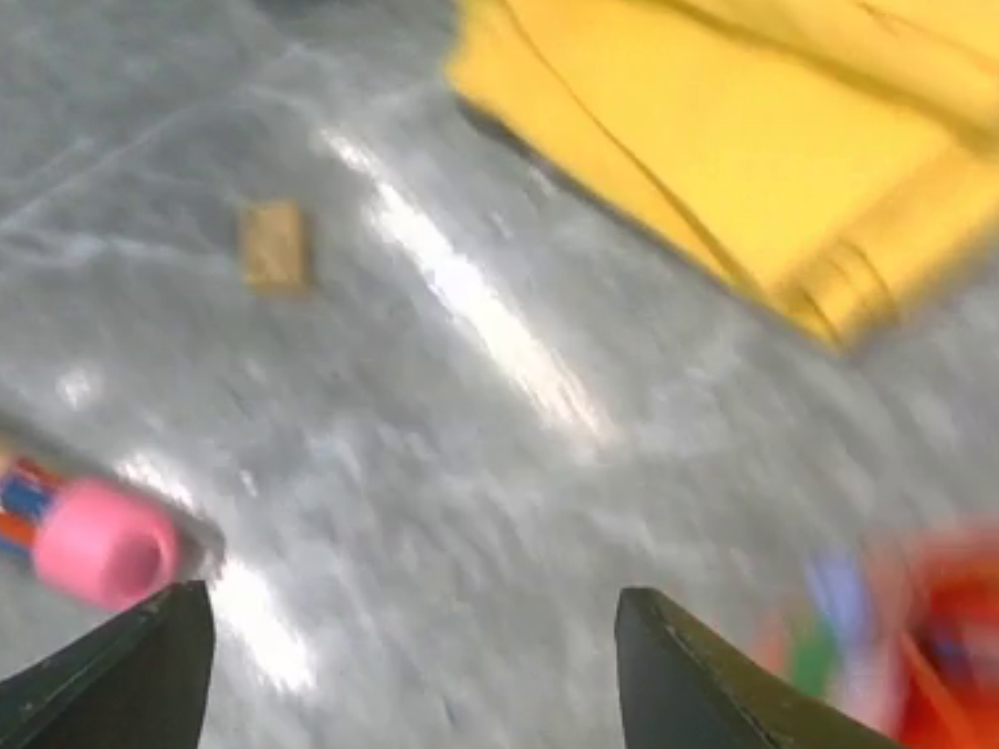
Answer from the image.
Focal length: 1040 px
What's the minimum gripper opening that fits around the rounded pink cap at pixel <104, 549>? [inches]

1.9 in

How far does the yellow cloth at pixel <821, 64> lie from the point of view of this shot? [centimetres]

34.8 cm

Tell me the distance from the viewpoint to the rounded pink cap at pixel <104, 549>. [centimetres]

35.6 cm

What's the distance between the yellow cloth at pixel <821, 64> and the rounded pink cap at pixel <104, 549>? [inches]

11.6 in

